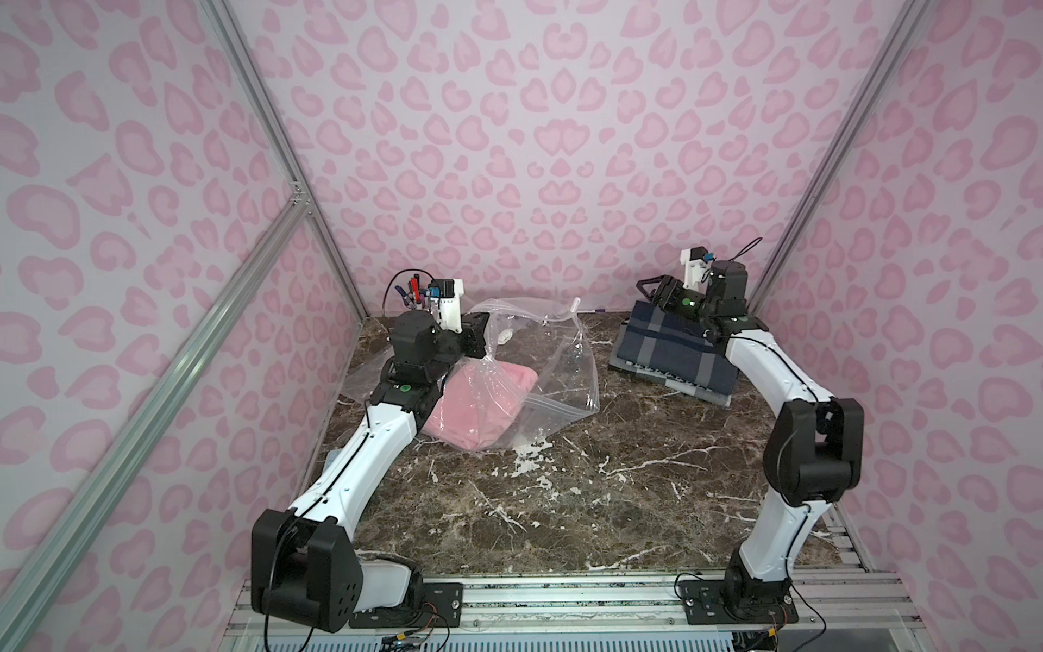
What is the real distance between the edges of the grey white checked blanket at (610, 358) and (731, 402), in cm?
31.5
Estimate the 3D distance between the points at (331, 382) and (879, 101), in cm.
139.8
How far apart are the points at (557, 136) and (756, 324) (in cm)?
57.7
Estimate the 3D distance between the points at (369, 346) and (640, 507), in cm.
83.4
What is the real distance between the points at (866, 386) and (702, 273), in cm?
42.6
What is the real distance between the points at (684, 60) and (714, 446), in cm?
81.7
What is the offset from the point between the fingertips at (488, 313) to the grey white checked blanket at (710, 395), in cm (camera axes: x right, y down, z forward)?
53.0, 18.6, 23.4
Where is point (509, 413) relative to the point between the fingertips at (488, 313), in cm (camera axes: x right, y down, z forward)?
4.5, 18.5, -4.8
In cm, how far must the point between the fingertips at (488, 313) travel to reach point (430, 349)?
19.7
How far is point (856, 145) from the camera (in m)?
0.860
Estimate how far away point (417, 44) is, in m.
0.766
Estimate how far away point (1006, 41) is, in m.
0.598
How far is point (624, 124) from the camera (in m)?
0.876
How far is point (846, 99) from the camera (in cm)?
82.7
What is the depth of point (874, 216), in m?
0.827
